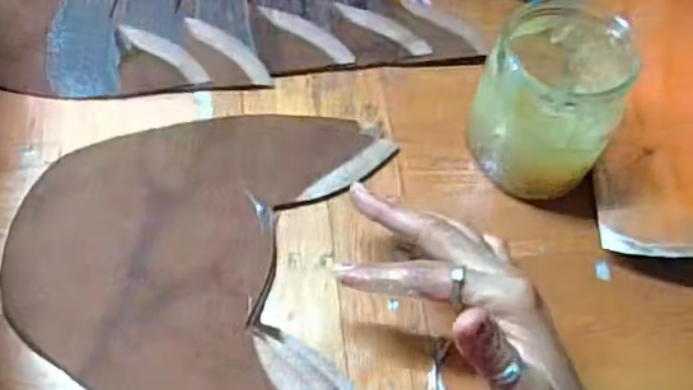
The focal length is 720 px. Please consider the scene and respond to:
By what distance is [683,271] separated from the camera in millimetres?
446

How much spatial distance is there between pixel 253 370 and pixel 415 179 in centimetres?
16.2

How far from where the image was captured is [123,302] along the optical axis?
1.346 ft

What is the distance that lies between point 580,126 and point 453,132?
96mm

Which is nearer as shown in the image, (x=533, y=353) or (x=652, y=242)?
(x=533, y=353)

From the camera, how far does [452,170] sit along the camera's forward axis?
473mm

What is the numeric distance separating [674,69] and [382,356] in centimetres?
27.0

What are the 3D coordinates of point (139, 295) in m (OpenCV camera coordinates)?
(-0.122, 0.059, 0.413)

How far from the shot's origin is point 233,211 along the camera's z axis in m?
0.440

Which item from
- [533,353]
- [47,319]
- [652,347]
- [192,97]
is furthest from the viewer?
[192,97]

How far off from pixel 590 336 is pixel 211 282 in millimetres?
226

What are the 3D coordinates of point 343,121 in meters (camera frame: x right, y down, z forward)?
(-0.002, -0.050, 0.488)

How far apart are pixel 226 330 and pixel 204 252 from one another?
5.1 cm

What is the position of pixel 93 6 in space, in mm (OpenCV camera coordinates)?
(-187, -139, 517)

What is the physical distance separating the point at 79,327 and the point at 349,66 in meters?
0.253

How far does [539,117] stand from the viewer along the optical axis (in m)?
0.403

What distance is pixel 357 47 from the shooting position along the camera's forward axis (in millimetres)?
518

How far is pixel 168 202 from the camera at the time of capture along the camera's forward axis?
43.9cm

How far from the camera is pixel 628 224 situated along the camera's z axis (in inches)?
17.48

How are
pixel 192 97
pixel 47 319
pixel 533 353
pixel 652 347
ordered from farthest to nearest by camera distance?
pixel 192 97 → pixel 652 347 → pixel 47 319 → pixel 533 353

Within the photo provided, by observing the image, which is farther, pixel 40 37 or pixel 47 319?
pixel 40 37

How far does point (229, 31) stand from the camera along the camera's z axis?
0.514 metres

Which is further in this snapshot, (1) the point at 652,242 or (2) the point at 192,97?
(2) the point at 192,97
